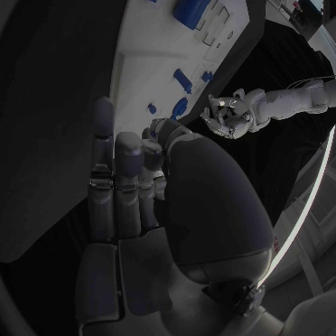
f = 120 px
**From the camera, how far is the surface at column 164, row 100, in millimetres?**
Depth: 243 millimetres.

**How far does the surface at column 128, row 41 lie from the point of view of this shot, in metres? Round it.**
Roughly 0.10 metres from the viewpoint.

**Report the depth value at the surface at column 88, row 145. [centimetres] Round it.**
Close to 19 centimetres.

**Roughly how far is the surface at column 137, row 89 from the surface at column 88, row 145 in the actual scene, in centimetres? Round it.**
Close to 12 centimetres.

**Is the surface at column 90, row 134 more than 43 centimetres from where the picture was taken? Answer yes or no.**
no

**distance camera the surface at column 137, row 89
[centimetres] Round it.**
The surface at column 137, row 89 sits about 16 centimetres away.

